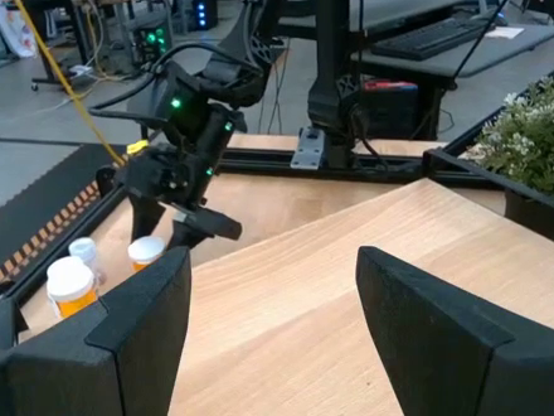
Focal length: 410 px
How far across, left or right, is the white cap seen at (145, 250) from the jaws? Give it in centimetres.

Close to 12.6 centimeters left.

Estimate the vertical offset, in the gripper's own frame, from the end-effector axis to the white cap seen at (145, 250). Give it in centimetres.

You'd move 17.8 centimeters down.

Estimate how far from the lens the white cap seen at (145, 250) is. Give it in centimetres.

Maybe 49.3 centimeters.

